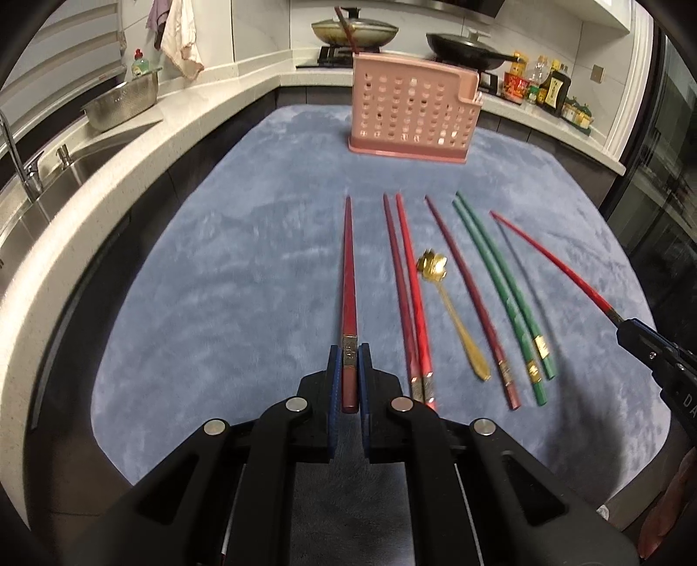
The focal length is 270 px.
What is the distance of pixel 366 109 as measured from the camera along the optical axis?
304 millimetres

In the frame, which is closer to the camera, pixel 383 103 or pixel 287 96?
pixel 383 103

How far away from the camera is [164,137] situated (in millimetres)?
281

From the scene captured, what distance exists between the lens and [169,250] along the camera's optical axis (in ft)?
0.78

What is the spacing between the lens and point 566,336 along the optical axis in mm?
194

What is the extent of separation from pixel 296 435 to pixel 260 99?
0.72 metres

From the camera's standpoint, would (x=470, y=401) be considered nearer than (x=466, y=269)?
Yes

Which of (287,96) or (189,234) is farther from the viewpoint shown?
(287,96)

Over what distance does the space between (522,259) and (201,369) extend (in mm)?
322

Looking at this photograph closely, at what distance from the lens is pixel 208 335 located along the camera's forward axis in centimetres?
18.6

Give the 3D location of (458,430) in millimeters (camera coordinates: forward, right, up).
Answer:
(63, 31, -42)

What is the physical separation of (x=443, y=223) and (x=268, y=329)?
204 millimetres

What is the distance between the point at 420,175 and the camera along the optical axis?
0.33 m

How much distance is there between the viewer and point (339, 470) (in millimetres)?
137

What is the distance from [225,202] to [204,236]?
0.06 metres

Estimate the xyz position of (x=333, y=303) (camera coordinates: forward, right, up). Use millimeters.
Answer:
(209, -12, -16)

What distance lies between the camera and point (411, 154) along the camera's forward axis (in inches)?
14.02

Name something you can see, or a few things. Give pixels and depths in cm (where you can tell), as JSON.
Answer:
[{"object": "maroon stick", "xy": [476, 299], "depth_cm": 21.3}, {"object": "pink holder", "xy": [412, 116], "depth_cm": 30.5}, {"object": "blue cloth", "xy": [244, 279], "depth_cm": 21.9}, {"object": "gold flower-bowl spoon", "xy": [453, 314], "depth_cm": 20.6}, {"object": "dark red chopstick", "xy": [349, 279]}]
